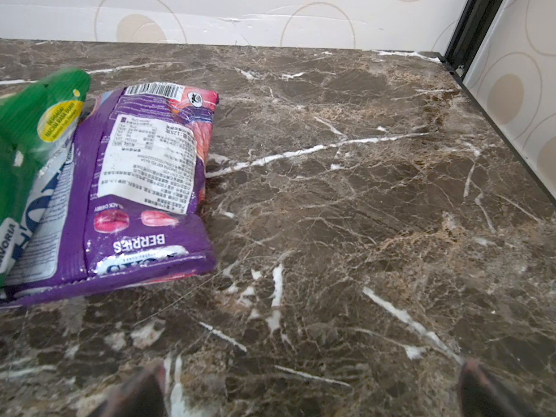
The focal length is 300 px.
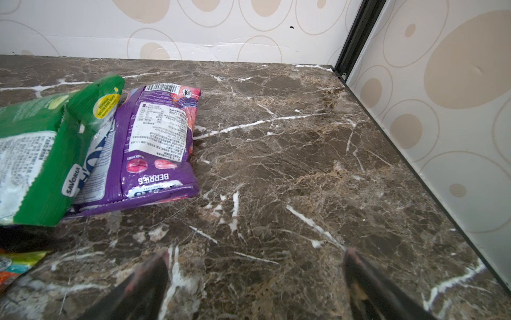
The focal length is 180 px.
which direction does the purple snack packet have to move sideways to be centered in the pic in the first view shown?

right

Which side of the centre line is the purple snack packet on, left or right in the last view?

left

